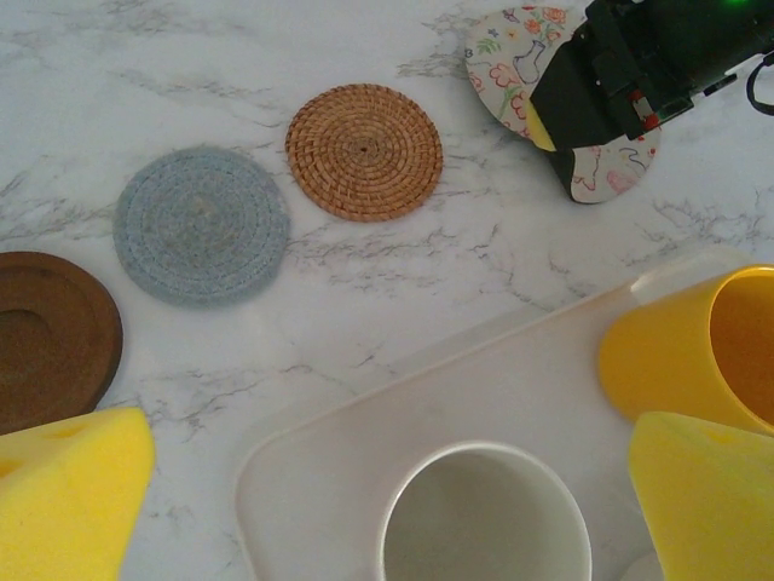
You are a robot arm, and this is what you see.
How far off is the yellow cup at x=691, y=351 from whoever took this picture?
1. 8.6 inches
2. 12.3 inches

1

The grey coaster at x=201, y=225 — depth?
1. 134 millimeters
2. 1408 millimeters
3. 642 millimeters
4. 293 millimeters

4

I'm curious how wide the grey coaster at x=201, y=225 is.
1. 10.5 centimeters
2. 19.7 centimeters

1

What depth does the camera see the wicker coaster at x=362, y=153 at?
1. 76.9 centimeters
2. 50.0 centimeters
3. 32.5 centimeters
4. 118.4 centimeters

3

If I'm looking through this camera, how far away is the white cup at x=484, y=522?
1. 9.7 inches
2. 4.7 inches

1

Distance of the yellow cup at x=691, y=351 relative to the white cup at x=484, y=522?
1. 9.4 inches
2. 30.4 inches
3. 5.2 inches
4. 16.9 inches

3

